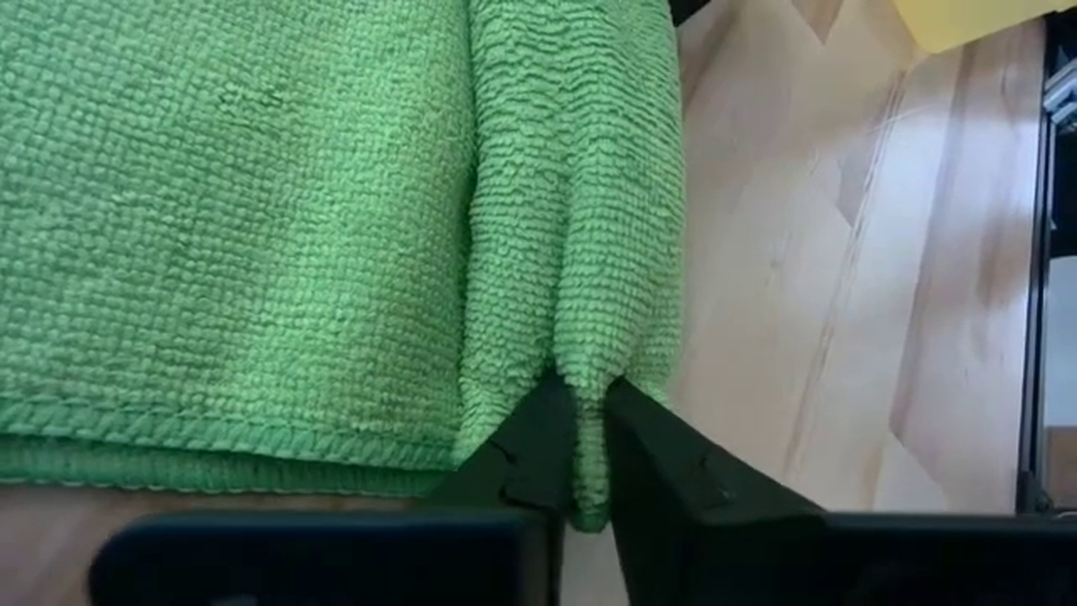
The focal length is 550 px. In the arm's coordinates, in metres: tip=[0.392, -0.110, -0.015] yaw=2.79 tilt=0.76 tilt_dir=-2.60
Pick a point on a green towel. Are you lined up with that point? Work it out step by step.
Green towel: pixel (342, 192)
Spot straight below the gripper: (581, 403)
Error right in the image ≈ -0.049 m
Error up in the image ≈ 0.036 m
Image right, in the arm's axes = (cos(yaw), sin(yaw)) = (cos(2.79), sin(2.79)) = (-0.939, 0.344)
Image up, in the arm's axes = (-sin(yaw), cos(yaw)) = (-0.344, -0.939)
Move = error right × image right + error up × image up = -0.049 × (-0.939, 0.344) + 0.036 × (-0.344, -0.939) = (0.034, -0.051) m
New position = tip + move = (0.392, -0.110) + (0.034, -0.051) = (0.426, -0.161) m
Length of the move = √(0.034² + (-0.051)²) = 0.061 m
Lined up (within 0.02 m)? 0.061 ≥ 0.02, so no
